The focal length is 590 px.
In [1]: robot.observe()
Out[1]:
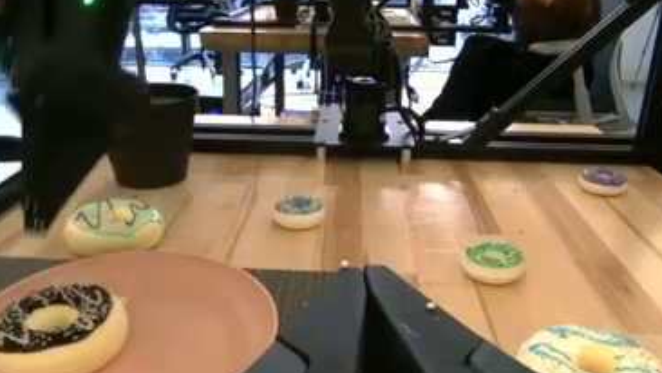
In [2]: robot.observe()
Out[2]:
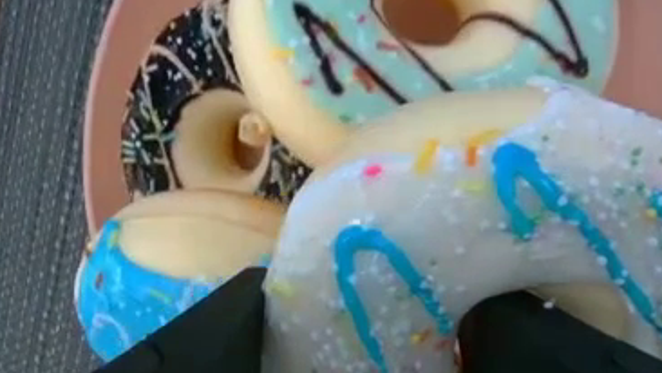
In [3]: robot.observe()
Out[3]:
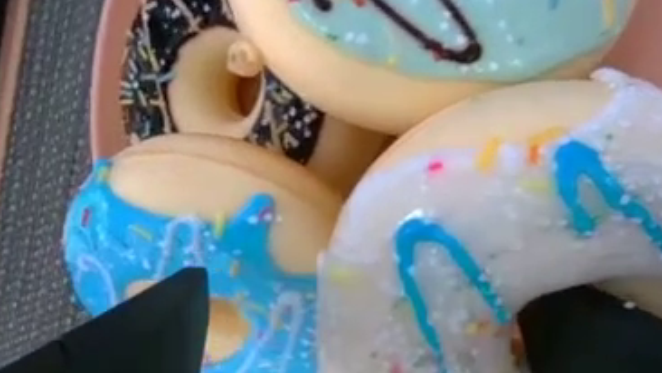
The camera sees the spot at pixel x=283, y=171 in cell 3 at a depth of 11.2 cm.
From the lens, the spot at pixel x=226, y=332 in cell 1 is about 37.9 cm away.
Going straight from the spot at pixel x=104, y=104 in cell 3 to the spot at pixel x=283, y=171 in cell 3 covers 8.5 cm.
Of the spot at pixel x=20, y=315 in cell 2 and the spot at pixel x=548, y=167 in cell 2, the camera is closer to the spot at pixel x=548, y=167 in cell 2.
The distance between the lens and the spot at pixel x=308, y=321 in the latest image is 11.3 cm.
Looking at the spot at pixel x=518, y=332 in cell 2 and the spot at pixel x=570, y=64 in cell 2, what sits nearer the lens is the spot at pixel x=518, y=332 in cell 2.
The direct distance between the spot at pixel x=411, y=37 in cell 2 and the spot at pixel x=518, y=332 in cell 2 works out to 6.1 cm.
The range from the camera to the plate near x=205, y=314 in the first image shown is 40.0 cm.
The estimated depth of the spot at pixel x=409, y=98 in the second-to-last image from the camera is 10.6 cm.
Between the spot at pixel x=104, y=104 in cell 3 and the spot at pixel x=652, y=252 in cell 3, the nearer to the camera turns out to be the spot at pixel x=652, y=252 in cell 3.
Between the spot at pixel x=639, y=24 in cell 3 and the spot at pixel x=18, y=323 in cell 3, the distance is 25.6 cm.
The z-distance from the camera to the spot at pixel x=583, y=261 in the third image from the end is 50.4 cm.
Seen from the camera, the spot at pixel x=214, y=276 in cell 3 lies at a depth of 11.2 cm.
